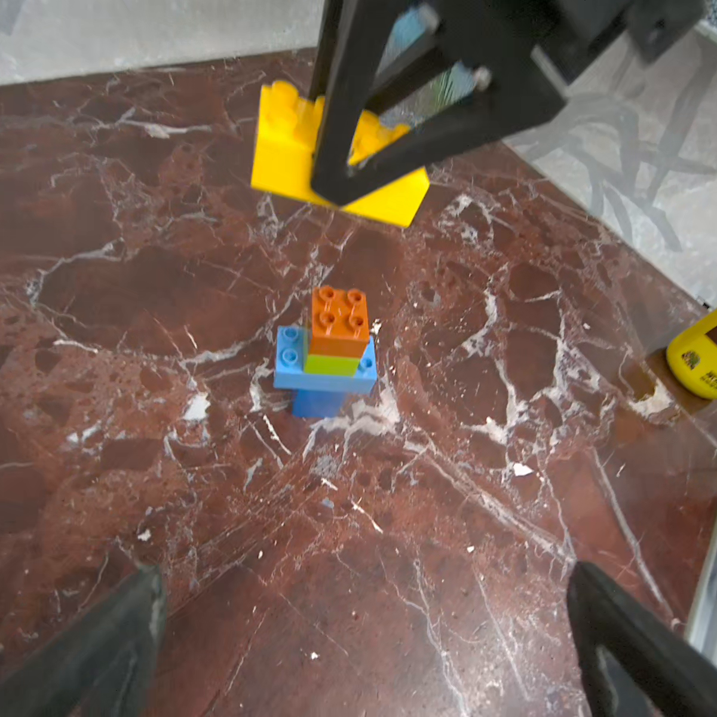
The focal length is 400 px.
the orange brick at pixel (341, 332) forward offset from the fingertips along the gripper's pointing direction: 14.0 centimeters
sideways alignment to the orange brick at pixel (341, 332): left 1.3 centimeters
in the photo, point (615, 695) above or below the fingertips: below
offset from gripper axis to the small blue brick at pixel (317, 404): left 3.3 centimeters, down 6.7 centimeters
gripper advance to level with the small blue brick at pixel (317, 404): 17.3 centimeters
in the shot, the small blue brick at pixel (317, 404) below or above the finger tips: above
